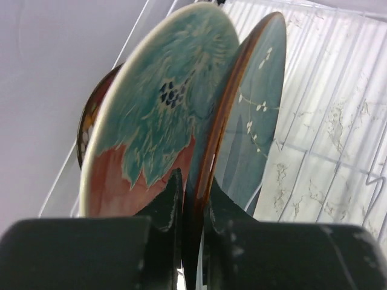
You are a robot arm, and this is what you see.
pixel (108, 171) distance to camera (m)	0.14
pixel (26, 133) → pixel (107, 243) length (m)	0.29
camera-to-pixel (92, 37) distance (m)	0.27
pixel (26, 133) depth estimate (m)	0.26
